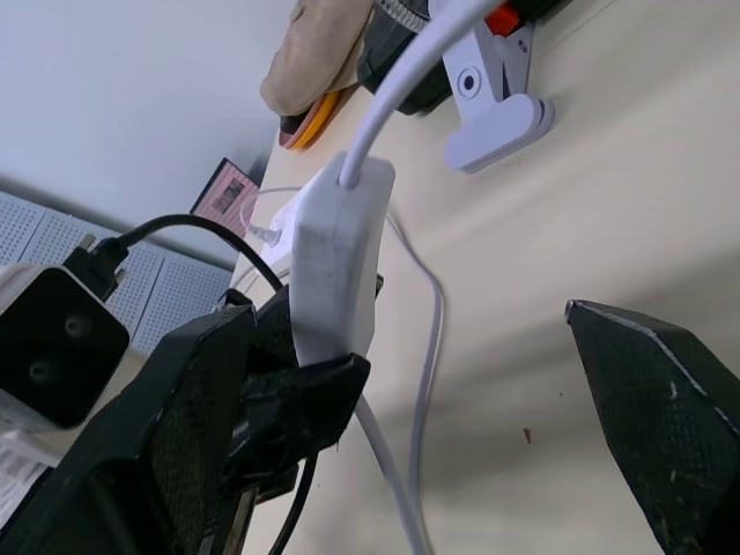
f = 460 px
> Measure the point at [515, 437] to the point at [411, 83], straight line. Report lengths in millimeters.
around 168 mm
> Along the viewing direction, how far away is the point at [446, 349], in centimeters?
around 25.3 cm
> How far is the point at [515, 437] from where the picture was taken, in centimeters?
around 19.4 cm
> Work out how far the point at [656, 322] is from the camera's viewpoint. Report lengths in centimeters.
around 7.9 cm
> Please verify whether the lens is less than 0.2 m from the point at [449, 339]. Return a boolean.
false
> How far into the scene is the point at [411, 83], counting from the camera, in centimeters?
around 7.0 cm
